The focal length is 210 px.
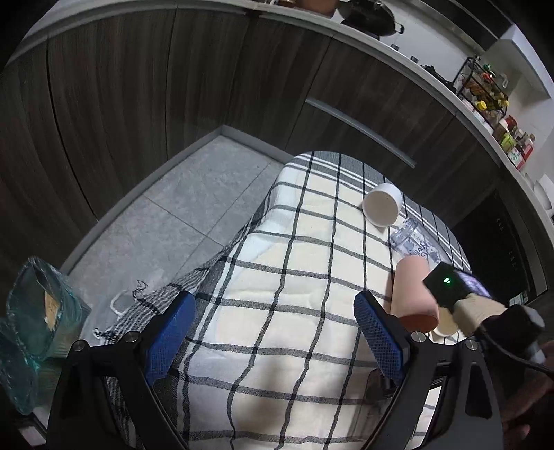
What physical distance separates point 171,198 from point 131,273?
1.220 ft

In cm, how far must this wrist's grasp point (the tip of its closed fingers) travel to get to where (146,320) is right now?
11.1

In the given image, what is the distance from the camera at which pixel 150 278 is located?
0.647m

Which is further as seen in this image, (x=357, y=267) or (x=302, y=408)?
(x=357, y=267)

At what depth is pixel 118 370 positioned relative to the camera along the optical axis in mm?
46

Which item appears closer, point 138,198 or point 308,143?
point 138,198

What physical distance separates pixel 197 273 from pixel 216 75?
0.899 metres

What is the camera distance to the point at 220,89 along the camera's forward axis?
2.692ft

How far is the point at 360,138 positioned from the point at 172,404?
3.441 feet

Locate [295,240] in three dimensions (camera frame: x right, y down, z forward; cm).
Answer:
(2.8, 0.7, 28.4)

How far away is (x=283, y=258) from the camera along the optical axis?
0.264 metres

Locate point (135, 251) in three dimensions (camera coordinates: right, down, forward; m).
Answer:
(-0.518, 0.062, 0.674)

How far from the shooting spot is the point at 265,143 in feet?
3.557

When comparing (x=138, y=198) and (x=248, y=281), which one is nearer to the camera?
(x=248, y=281)

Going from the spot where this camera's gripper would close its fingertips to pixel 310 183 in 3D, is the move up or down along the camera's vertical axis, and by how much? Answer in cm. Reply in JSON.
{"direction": "up", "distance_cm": 12.4}

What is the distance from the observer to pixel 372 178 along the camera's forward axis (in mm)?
451

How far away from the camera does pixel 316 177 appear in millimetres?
378

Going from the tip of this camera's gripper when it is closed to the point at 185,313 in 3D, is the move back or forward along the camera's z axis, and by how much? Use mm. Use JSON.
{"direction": "back", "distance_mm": 36}

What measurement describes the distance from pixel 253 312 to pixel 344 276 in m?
0.134

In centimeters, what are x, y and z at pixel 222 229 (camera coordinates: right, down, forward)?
(-20.7, -2.1, 83.5)

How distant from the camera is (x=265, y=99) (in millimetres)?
887

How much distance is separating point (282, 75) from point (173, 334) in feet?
3.369

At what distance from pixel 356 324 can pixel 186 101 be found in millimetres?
910

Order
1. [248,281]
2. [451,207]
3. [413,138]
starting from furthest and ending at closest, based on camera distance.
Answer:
[451,207]
[413,138]
[248,281]

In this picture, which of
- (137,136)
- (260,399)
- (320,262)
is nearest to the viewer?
(260,399)

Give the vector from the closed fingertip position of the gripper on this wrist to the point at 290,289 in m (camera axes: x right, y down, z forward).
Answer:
(0.019, 0.029, 0.112)

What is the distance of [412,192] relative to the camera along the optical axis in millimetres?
903
